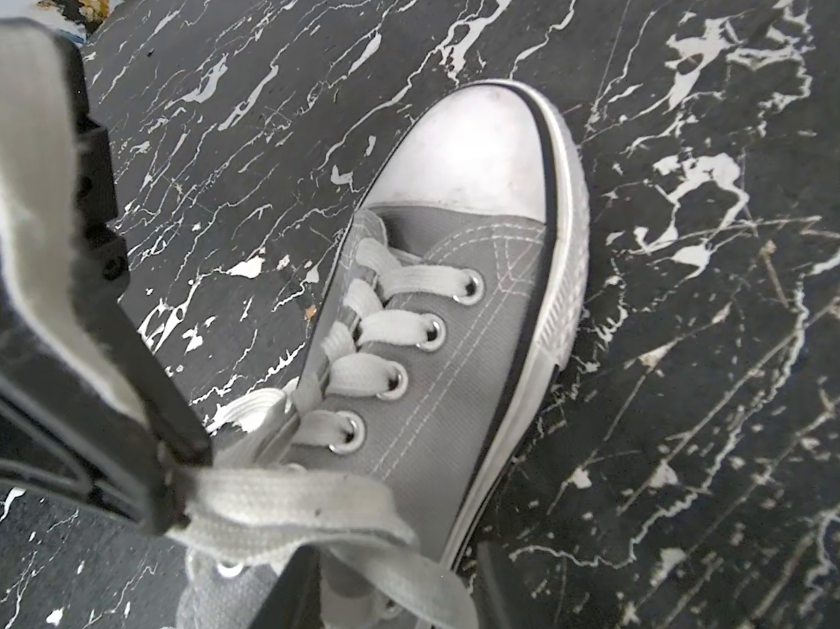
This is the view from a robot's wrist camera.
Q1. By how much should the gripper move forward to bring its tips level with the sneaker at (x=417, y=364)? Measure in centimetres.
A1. About 6 centimetres

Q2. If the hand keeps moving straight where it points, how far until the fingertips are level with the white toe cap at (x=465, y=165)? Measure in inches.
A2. About 5 inches

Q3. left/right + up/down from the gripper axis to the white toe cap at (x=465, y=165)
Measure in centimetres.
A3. 2 centimetres to the right, then 5 centimetres up

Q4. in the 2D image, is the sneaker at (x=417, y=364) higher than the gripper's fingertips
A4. Yes

